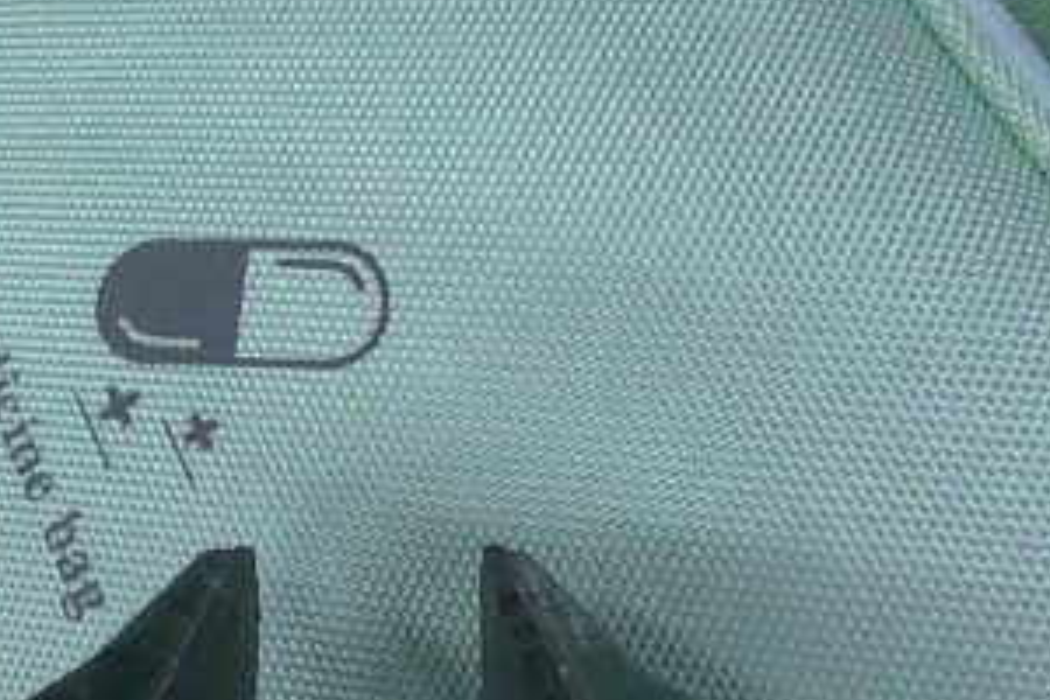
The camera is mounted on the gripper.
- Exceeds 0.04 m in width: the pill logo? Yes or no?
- no
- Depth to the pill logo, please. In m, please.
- 0.18 m
